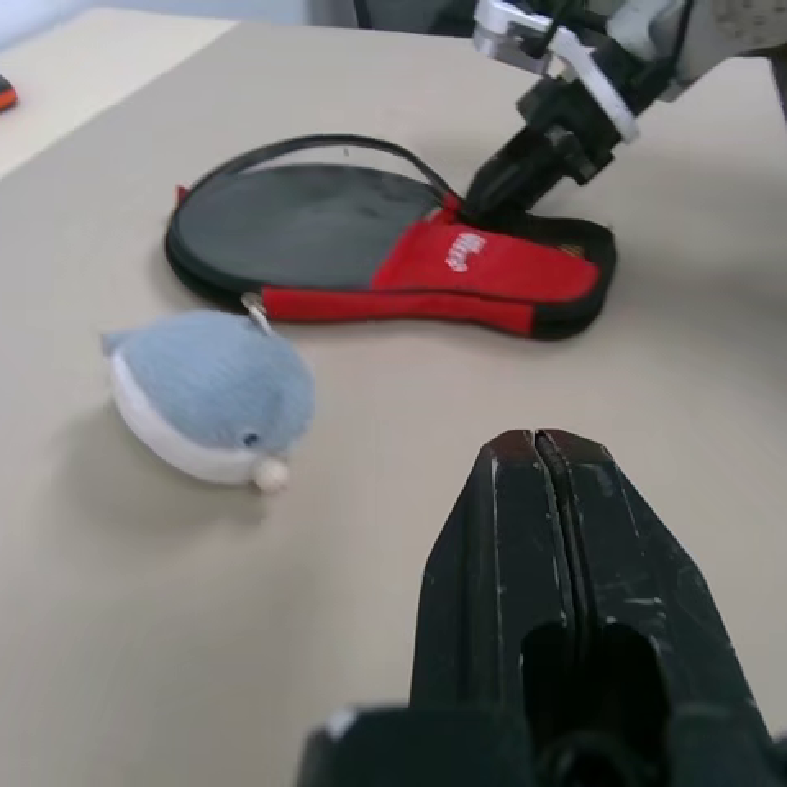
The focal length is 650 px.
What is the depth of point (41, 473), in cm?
26.8
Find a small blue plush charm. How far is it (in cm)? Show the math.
Location: (212, 389)
Edge pixels: (129, 425), (313, 383)
Span in the image = √((313 − 129)² + (425 − 383)²) = 189 px
True span ≈ 6.6 cm
Distance = focal length × true span ÷ span in the image = 650 × 6.6 ÷ 189 = 22.7 cm
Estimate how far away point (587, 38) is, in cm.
33.7
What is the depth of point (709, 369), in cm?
32.7
